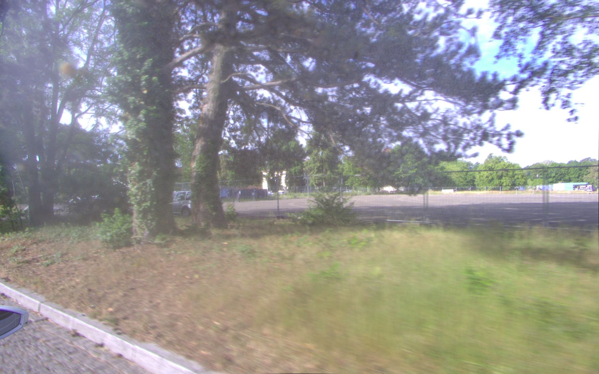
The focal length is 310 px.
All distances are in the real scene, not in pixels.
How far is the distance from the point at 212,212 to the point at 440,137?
6676 mm

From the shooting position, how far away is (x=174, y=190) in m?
6.75

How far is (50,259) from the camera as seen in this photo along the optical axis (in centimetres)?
594

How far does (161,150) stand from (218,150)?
2.76 m

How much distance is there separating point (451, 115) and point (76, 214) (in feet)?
52.7

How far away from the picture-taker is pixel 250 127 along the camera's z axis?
44.2ft

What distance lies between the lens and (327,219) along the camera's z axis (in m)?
11.3

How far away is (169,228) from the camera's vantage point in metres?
6.69

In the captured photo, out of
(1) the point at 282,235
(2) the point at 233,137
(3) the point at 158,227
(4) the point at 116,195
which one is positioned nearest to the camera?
(3) the point at 158,227

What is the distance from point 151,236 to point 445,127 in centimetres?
798

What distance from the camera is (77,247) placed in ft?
20.7

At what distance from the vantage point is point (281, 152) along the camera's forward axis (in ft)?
45.9

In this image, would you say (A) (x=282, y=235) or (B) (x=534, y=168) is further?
(B) (x=534, y=168)

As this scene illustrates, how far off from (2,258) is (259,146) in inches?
405

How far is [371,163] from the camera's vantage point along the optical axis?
1043cm

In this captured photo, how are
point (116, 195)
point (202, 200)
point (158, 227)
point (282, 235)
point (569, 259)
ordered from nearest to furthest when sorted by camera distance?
1. point (569, 259)
2. point (158, 227)
3. point (282, 235)
4. point (202, 200)
5. point (116, 195)

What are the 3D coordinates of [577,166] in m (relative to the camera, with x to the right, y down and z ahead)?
(8.11, -0.73, 8.97)

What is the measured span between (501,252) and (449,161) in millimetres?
4720

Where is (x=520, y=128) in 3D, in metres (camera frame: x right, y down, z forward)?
(5.57, -1.55, 7.73)

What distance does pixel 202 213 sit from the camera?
860 cm

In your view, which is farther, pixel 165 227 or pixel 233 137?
pixel 233 137

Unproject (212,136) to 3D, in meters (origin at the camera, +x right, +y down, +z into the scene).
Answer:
(-2.60, -1.61, 9.16)

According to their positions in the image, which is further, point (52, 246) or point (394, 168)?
point (394, 168)
